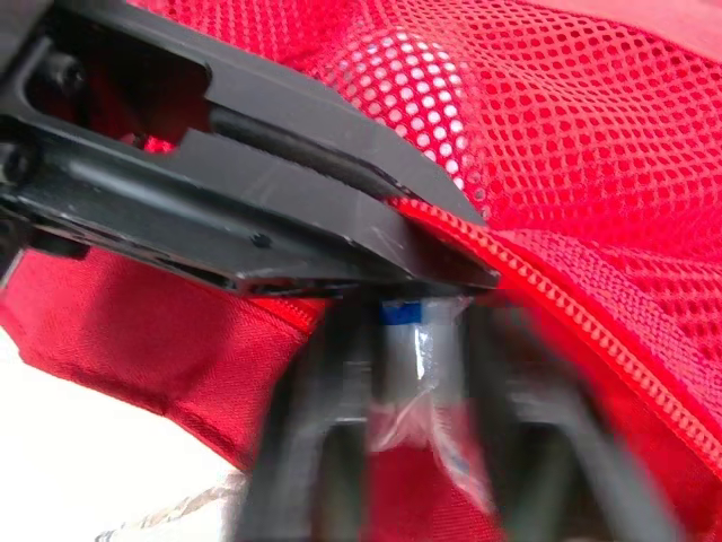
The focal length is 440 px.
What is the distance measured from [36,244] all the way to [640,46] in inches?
6.70

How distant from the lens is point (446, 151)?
0.344ft

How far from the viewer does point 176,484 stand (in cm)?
10.9

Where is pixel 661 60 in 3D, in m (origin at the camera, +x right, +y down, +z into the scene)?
(0.093, -0.066, 0.135)

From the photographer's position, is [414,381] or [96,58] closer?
[96,58]

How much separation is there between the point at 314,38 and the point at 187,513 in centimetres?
13.2

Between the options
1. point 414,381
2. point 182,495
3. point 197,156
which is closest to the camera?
point 197,156

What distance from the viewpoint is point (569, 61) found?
0.441 ft

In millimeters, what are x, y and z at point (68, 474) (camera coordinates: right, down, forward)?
(-76, 52, 111)

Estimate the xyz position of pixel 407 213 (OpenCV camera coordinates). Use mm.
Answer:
(7, -8, 65)

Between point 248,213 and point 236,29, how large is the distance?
0.095 meters

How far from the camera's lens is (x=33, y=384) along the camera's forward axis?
118 millimetres

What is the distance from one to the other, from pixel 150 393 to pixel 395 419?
6.5 cm

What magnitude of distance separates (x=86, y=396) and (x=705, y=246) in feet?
0.563

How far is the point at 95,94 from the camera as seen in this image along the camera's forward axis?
6.5 cm

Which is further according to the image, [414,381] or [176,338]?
[176,338]

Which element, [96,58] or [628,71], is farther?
[628,71]

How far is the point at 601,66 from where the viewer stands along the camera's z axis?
13.4 cm

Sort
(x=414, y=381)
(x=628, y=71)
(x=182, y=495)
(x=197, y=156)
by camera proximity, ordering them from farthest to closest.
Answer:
(x=628, y=71)
(x=182, y=495)
(x=414, y=381)
(x=197, y=156)

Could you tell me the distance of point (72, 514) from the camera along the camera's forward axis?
108 millimetres

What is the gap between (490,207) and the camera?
0.105 m

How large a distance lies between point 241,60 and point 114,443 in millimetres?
101

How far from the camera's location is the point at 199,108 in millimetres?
66
